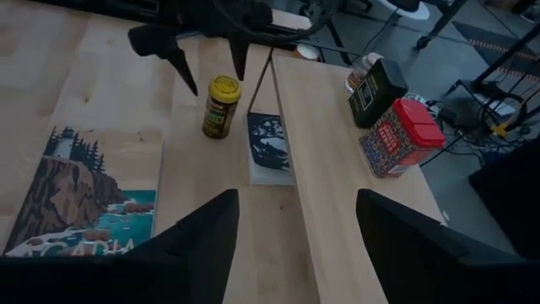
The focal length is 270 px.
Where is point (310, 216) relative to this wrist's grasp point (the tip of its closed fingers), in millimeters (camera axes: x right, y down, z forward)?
(30, 49, 183)

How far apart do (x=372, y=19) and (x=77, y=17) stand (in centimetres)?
295.1

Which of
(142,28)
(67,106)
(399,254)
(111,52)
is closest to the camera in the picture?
(399,254)

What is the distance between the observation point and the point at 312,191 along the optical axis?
0.31 meters

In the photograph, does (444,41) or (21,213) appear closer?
(21,213)

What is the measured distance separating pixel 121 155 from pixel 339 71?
0.37 metres

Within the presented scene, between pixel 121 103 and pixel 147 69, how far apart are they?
0.10 metres

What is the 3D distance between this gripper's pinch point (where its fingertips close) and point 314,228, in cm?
18.9

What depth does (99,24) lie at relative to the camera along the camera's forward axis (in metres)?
0.56

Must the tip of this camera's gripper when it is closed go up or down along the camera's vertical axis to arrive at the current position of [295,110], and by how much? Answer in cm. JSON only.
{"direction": "up", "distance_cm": 7.7}

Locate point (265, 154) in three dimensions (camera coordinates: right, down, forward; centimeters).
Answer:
(-1.2, 0.3, 47.5)

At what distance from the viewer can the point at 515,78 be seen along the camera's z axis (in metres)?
2.77

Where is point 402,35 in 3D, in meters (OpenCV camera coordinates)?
(1.354, -1.226, 2.855)

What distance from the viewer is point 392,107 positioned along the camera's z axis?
1.052 feet

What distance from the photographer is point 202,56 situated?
1.961 feet

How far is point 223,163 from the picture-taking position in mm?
464

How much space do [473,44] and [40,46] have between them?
422.0 centimetres

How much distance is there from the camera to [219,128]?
0.47 metres

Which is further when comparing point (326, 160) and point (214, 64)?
point (214, 64)

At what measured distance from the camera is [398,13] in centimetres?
151.1

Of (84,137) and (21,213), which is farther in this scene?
(84,137)

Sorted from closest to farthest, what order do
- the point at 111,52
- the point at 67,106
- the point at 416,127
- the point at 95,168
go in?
the point at 416,127 < the point at 95,168 < the point at 67,106 < the point at 111,52

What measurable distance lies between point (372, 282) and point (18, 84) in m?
0.57

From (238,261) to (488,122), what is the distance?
2.53 m

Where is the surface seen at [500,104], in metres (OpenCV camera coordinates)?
(1.883, -0.403, 2.247)

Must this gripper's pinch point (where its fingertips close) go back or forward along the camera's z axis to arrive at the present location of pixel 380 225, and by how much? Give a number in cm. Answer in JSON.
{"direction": "back", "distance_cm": 2.3}

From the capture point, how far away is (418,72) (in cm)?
252.1
